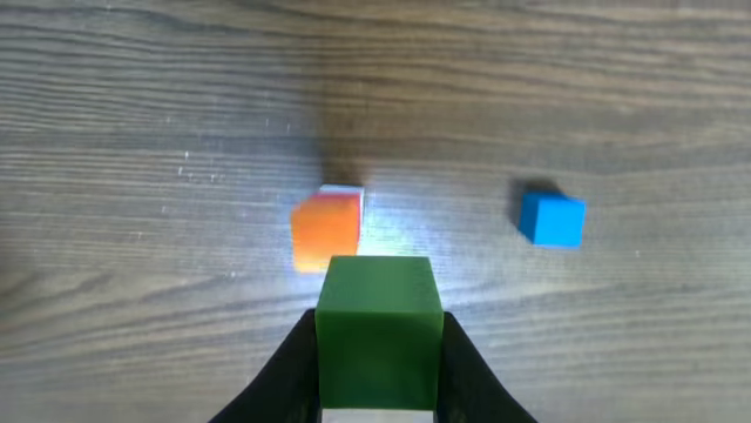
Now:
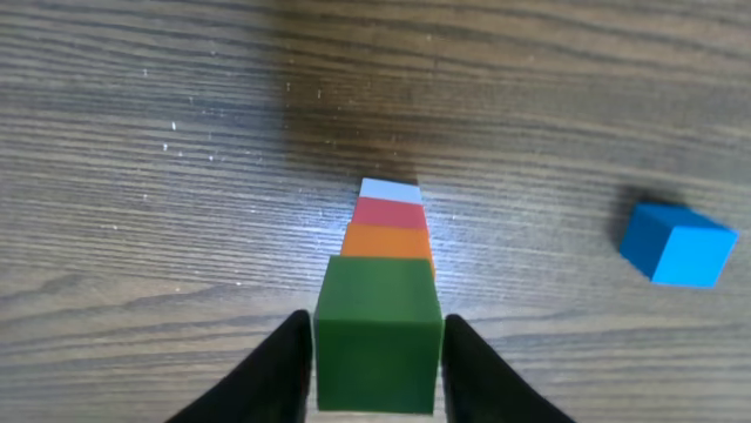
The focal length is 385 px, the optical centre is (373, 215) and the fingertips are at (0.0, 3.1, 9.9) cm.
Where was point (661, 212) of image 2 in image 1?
[538, 195]
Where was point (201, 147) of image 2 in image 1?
[206, 169]
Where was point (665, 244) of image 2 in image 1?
[537, 215]
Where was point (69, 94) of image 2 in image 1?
[114, 136]
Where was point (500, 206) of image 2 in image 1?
[425, 200]
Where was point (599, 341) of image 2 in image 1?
[519, 306]
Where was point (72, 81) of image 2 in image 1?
[117, 127]
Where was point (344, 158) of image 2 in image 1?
[308, 171]
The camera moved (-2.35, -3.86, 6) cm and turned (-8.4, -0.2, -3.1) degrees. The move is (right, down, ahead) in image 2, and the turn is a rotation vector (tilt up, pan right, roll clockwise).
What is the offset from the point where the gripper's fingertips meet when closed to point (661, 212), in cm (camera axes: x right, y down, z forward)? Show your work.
In image 1: (538, 195)
Lens distortion: small
Without the rotation = (538, 195) rotated by (8.4, 0.2, 3.1) degrees = (545, 147)
Parallax in x = 545 - 661 = -116 px
Pixels from centre = 545 - 373 = 172 px
Depth = (focal length × move right - pixels from centre × move ahead) / parallax = (385 × (-2.35) - 172 × 6) / (-116) = (-904.75 - 1032) / (-116) = -1936.75 / (-116) = 16.7 cm
Right of the camera = (x - centre x) × depth / focal length = (661 - 373) × 16.7 / 385 = 12.5 cm
Down from the camera = (y - centre y) × depth / focal length = (212 - 215) × 16.7 / 385 = -0.1 cm
Offset = (right, down, depth) - fingertips = (12.5, -0.1, 16.7) - (0.0, 3.1, 9.9) = (12.5, -3.2, 6.8) cm
Between the fingers? no
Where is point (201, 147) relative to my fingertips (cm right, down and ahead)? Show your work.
In image 1: (206, 169)
Lens distortion: small
Without the rotation = (206, 169) rotated by (8.4, 0.2, 3.1) degrees = (207, 101)
Parallax in y = 101 - 147 = -46 px
Pixels from centre = 101 - 215 = -114 px
Depth = (focal length × move down - pixels from centre × move ahead) / parallax = (385 × (-3.86) - (-114) × 6) / (-46) = (-1486.1 - (-684)) / (-46) = -802.1 / (-46) = 17.4 cm
Right of the camera = (x - centre x) × depth / focal length = (201 - 373) × 17.4 / 385 = -7.8 cm
Down from the camera = (y - centre y) × depth / focal length = (147 - 215) × 17.4 / 385 = -3.1 cm
Offset = (right, down, depth) - fingertips = (-7.8, -3.1, 17.4) - (0.0, 3.1, 9.9) = (-7.8, -6.2, 7.5) cm
Between the fingers? no
